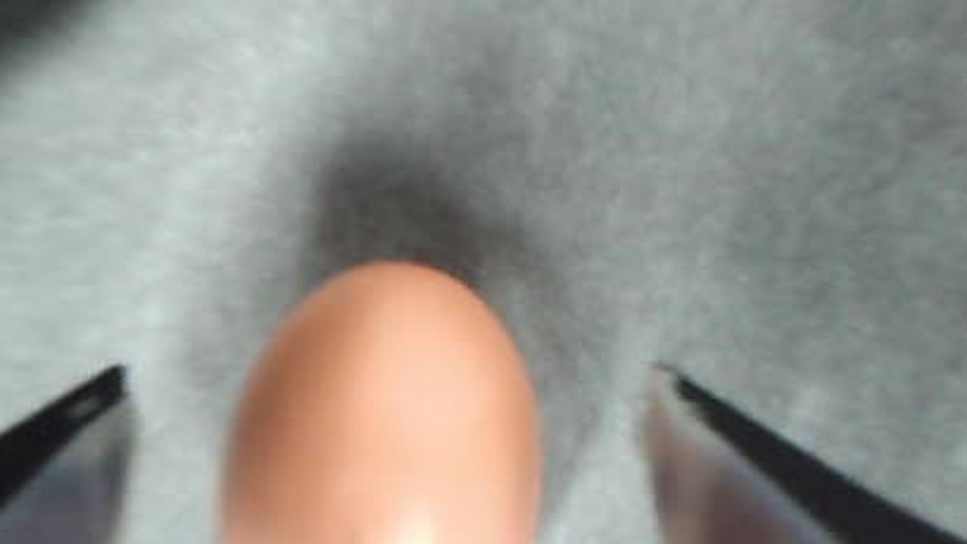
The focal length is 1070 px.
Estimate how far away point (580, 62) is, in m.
0.167
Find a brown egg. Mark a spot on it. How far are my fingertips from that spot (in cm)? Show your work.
Where the fingertips would meet: pixel (391, 393), depth ≈ 13.4 cm
Brown egg: pixel (381, 492), depth ≈ 12.9 cm
Ahead = object depth - fingertip depth = 12.9 - 13.4 = -0.5 cm
Right of the fingertips ≈ -0.1 cm
Down from the fingertips ≈ 1.1 cm
Distance = sqrt(ahead^2 + right^2 + down^2) = sqrt((-0.5)^2 + (-0.1)^2 + 1.1^2) = 1.2 cm
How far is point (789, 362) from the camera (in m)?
0.164
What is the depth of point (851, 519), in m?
0.093
